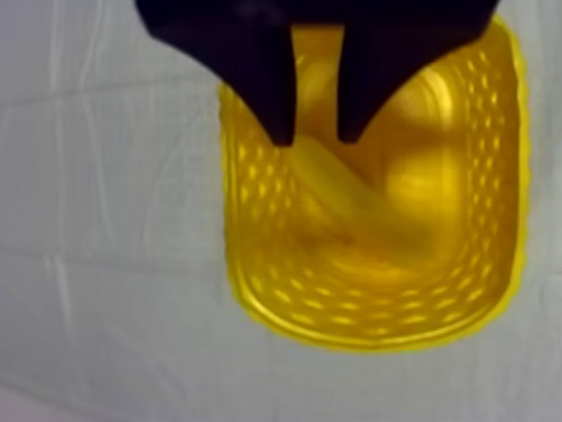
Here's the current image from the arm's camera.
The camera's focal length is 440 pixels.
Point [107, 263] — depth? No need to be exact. Depth: 41 centimeters.
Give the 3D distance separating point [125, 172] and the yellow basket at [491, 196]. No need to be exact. Looks like 31 centimeters.
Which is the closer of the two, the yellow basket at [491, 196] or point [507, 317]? Should be the yellow basket at [491, 196].
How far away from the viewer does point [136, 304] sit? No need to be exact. Around 41 centimeters.
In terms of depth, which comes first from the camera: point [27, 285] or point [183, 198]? It's point [183, 198].
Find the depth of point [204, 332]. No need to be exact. It's 39 centimeters away.
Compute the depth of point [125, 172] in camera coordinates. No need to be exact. Depth: 39 centimeters.
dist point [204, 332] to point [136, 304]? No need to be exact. The distance is about 8 centimeters.
